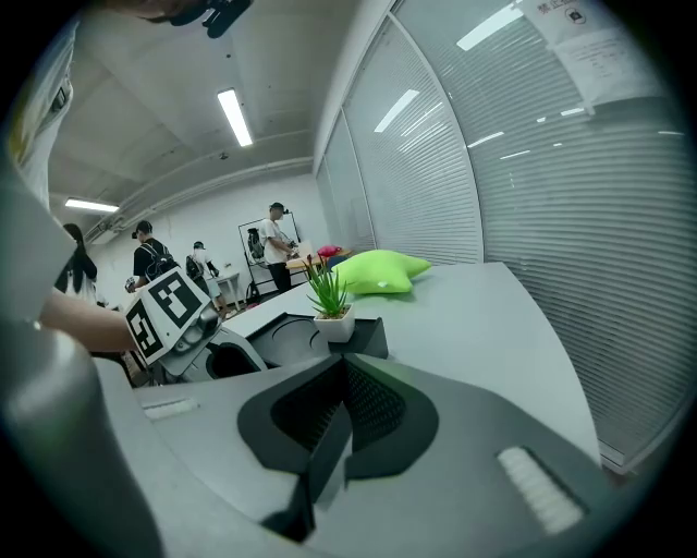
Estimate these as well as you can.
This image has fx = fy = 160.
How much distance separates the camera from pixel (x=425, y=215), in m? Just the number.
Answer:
0.912
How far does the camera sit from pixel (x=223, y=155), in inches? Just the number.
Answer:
82.4
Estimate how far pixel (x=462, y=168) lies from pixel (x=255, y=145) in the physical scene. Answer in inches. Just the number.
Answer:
144.0
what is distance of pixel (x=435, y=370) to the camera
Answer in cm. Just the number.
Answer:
22.1
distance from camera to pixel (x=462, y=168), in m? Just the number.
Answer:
0.581
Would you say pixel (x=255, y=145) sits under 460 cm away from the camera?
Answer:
Yes.
